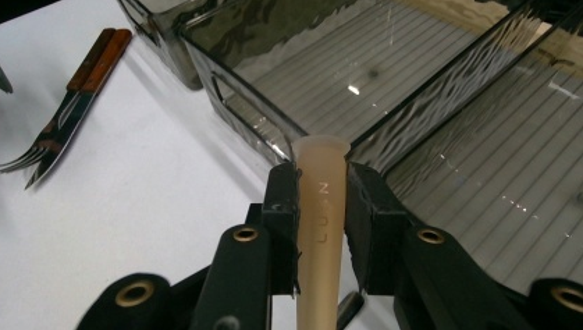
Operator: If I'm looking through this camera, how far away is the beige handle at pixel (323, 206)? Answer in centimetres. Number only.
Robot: 8.6
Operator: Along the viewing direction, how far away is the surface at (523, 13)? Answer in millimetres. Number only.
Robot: 195
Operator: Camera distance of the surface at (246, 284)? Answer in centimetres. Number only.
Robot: 5.3
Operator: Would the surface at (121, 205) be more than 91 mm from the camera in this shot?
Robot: yes
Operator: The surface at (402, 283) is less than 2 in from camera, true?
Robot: no
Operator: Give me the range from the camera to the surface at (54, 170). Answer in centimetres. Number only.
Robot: 25.0
